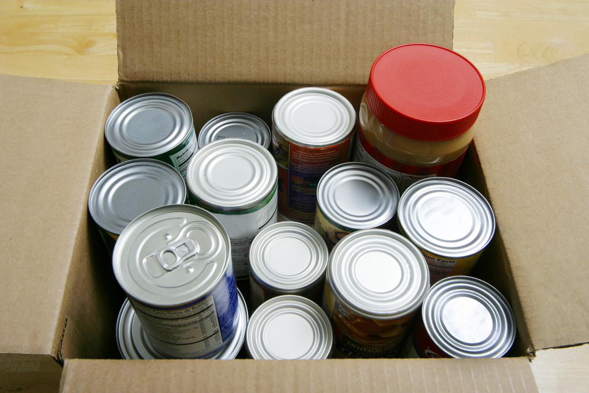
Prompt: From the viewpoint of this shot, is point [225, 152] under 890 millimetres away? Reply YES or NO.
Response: YES

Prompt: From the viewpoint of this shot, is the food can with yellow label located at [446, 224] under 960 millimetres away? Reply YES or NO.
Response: YES

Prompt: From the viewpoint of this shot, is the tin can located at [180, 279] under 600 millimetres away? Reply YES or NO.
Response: YES

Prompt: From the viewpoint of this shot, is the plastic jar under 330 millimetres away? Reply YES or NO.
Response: NO

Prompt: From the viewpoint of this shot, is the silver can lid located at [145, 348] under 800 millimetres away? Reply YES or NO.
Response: YES

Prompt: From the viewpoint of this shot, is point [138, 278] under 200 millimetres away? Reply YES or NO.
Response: NO

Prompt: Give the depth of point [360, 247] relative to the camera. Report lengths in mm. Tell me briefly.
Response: Somewhere near 417 millimetres.

